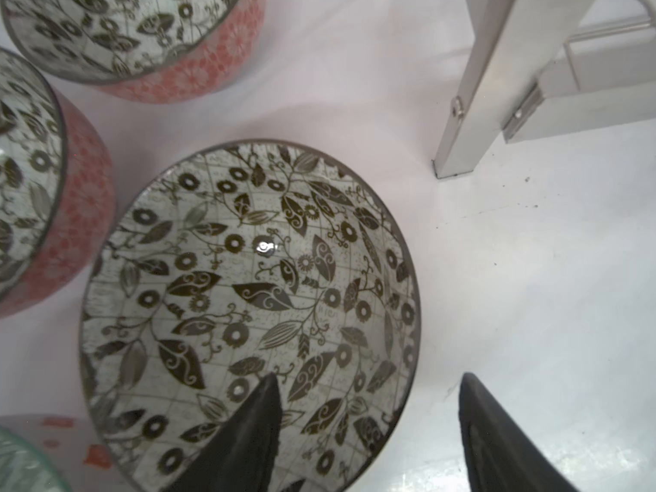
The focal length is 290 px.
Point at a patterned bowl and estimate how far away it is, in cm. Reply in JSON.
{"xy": [255, 273], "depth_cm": 14.5}
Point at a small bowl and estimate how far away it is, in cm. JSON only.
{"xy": [36, 182], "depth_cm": 16.3}
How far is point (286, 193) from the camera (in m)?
0.130
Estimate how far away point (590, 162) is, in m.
0.153
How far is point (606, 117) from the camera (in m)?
0.105
